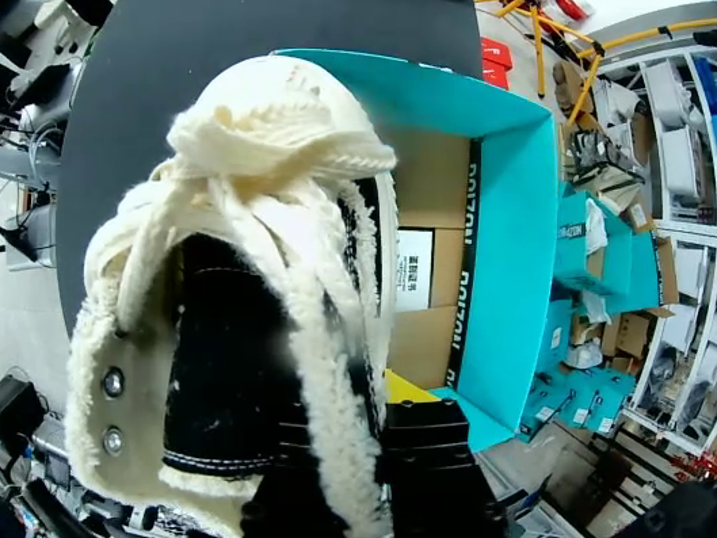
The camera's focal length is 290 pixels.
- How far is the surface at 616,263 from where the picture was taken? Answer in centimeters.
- Approximately 96.1cm.
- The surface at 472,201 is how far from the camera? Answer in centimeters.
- I'd say 36.5cm.
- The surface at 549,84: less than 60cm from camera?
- No.
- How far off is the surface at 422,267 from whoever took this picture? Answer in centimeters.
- Close to 38.2cm.
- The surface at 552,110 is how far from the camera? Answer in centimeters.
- 127.3cm.
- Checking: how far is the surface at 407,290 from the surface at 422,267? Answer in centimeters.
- Roughly 3.7cm.
